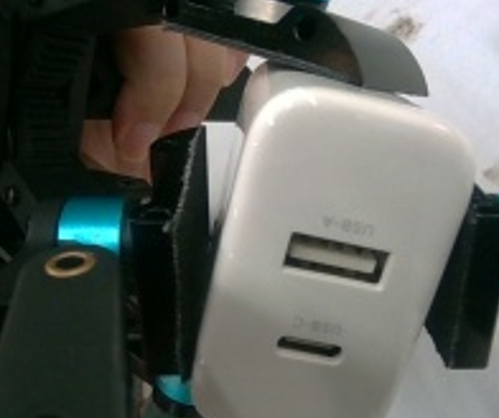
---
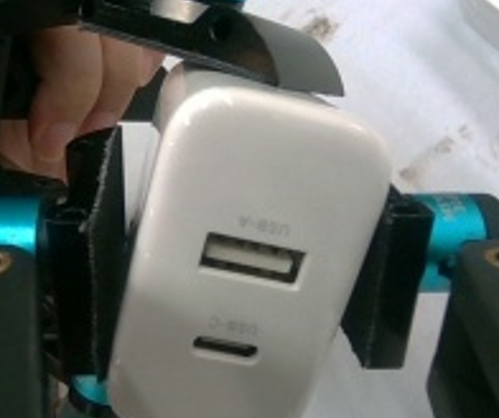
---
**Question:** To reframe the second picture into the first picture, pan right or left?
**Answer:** left

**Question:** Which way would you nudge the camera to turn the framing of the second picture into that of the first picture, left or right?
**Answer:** left

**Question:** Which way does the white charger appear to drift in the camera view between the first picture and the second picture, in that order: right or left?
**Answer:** left

